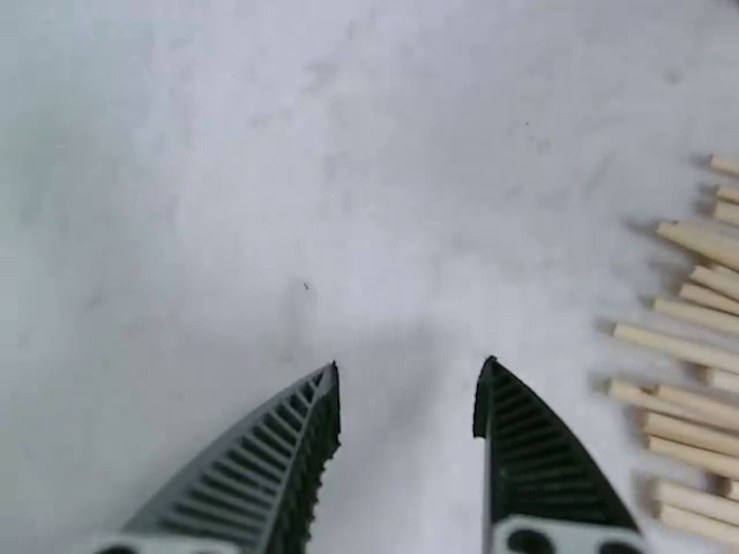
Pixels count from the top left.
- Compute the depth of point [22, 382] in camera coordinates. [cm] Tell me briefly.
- Point [22, 382] has a depth from the camera of 13.8 centimetres.
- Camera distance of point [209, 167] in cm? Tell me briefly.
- The range from the camera to point [209, 167] is 14.5 centimetres.
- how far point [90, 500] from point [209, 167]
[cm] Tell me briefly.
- A string stretched from point [90, 500] to point [209, 167] would measure 9.2 centimetres.
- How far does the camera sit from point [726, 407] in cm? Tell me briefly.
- Point [726, 407] is at a depth of 12.2 centimetres.
